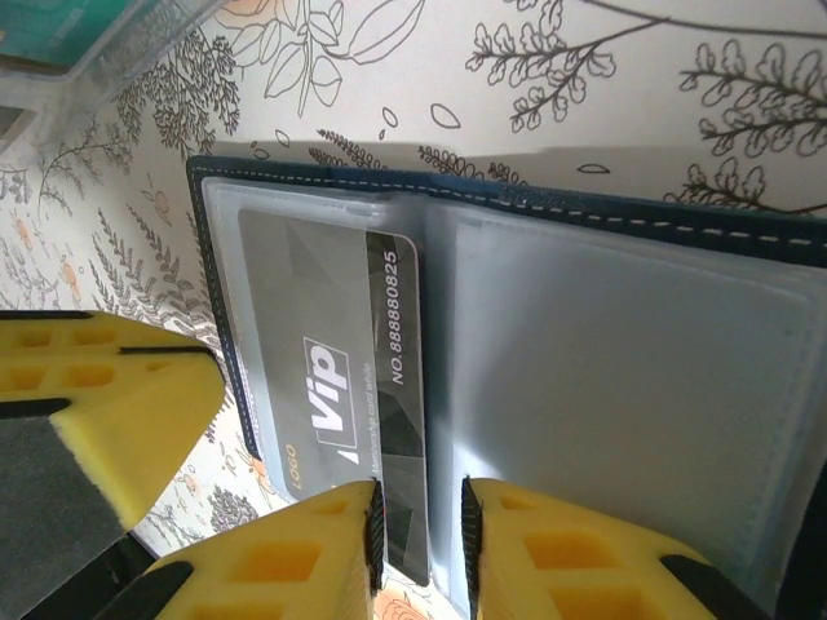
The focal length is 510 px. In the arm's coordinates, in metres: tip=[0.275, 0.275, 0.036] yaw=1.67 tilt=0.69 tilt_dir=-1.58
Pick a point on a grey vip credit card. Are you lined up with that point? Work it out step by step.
Grey vip credit card: pixel (339, 388)
Going straight down, the gripper lands at: (460, 468)
Offset right in the image ≈ -0.031 m
Offset up in the image ≈ 0.008 m
Image right, in the arm's axes = (cos(yaw), sin(yaw)) = (cos(1.67), sin(1.67)) = (-0.099, 0.995)
Image up, in the arm's axes = (-sin(yaw), cos(yaw)) = (-0.995, -0.099)
Move = offset right × image right + offset up × image up = -0.031 × (-0.099, 0.995) + 0.008 × (-0.995, -0.099) = (-0.005, -0.032) m
Goal = tip + move = (0.275, 0.275) + (-0.005, -0.032) = (0.270, 0.243) m
Length of the move = √((-0.005)² + (-0.032)²) = 0.032 m
Lined up (within 0.02 m)? 0.032 ≥ 0.02, so no
